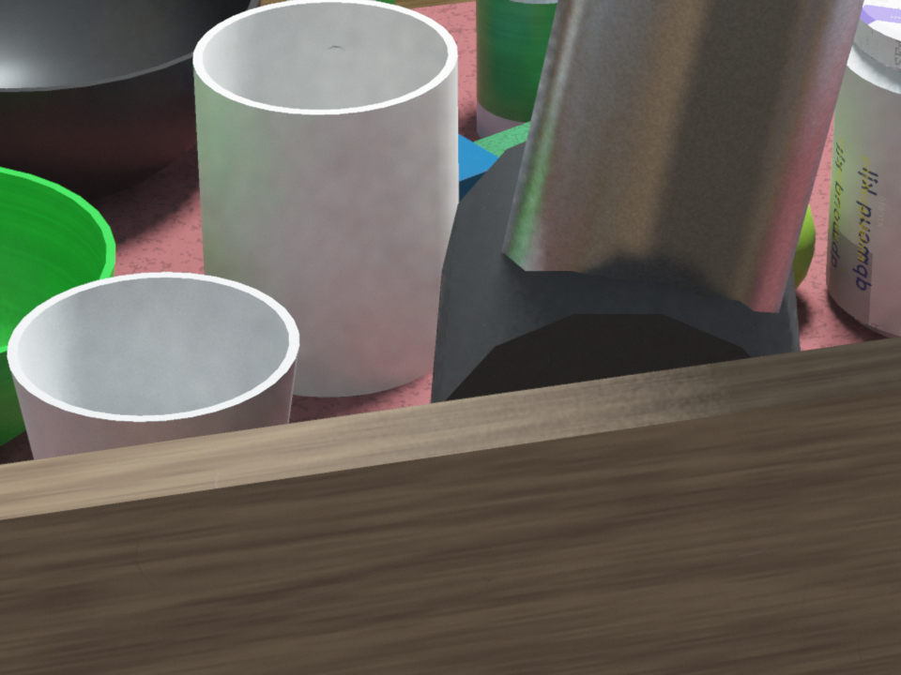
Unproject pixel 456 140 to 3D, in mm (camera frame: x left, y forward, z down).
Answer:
(-2, 1220, -69)

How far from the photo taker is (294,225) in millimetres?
1193

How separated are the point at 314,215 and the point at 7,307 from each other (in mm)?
128

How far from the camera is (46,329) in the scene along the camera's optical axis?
1.100 metres

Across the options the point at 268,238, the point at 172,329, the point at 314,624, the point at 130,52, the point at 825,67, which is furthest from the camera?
the point at 130,52

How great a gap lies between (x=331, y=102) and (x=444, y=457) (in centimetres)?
57.2

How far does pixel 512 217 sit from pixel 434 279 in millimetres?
215

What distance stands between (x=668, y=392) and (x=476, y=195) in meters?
0.353

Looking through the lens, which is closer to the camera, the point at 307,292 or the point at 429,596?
the point at 429,596

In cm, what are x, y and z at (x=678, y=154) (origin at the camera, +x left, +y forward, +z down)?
(-6.2, 96.0, -5.0)

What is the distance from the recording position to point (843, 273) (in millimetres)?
1258

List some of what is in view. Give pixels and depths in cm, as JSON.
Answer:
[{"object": "mug", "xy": [332, 179], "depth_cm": 118.3}]

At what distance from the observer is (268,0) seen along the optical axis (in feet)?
10.546

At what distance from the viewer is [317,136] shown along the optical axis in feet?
3.853

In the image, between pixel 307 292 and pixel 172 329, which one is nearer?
pixel 172 329

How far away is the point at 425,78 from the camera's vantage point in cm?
124.2

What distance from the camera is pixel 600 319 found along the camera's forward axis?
96.7 cm

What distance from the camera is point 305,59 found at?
125.6 centimetres
